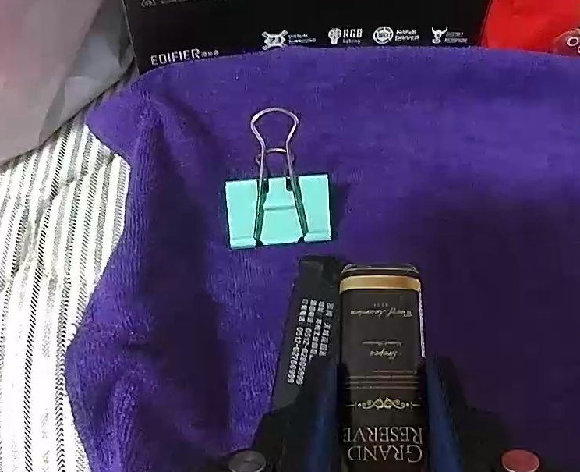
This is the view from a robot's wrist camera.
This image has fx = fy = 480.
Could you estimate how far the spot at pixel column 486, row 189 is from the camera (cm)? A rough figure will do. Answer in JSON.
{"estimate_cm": 21}
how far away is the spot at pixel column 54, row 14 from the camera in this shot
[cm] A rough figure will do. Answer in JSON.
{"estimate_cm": 20}
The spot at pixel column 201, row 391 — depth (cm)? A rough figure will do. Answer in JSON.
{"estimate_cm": 15}
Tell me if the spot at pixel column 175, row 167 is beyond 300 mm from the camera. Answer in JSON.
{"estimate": false}
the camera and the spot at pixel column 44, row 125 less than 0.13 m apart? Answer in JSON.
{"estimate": false}
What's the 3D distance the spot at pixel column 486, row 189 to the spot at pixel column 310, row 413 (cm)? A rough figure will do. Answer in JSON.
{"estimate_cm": 15}
